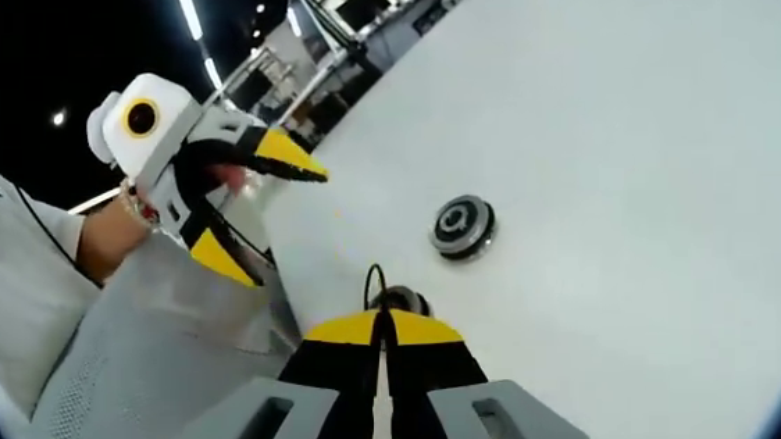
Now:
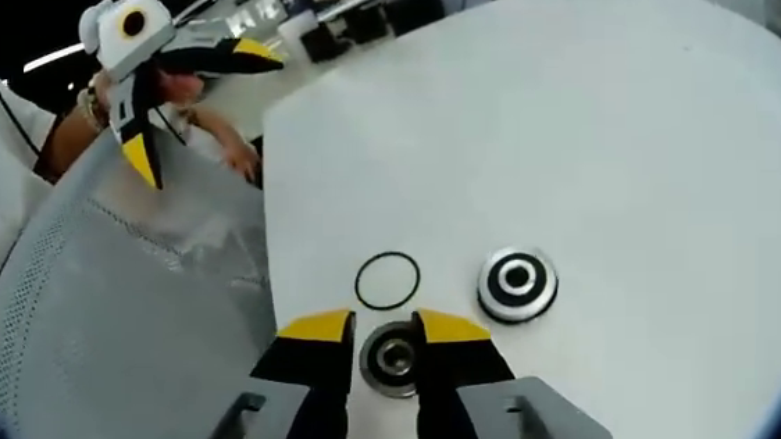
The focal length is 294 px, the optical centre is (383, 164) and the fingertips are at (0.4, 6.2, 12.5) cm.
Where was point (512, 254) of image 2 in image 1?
[448, 207]
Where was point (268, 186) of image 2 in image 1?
[280, 261]
